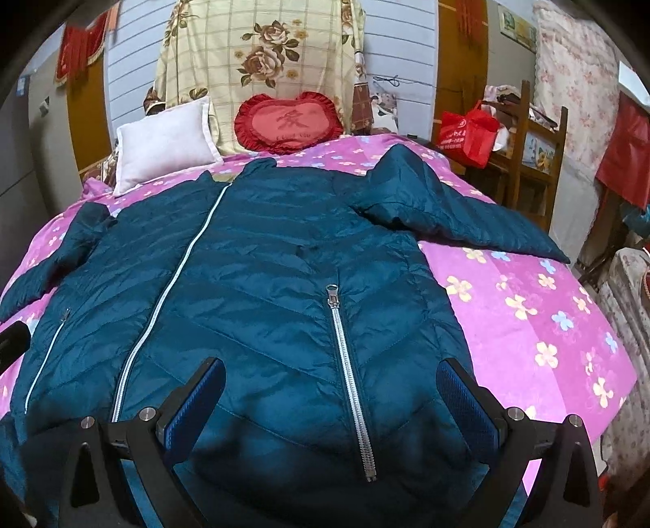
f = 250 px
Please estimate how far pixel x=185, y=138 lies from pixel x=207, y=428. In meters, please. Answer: 0.969
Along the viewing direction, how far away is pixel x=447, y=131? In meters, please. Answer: 1.019
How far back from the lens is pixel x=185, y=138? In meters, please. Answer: 0.695
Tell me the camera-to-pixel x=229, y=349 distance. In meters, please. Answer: 0.178
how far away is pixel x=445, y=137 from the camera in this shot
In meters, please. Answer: 1.040
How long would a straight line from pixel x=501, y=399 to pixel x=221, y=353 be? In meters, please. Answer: 0.235
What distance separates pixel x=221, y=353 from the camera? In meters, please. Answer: 0.174
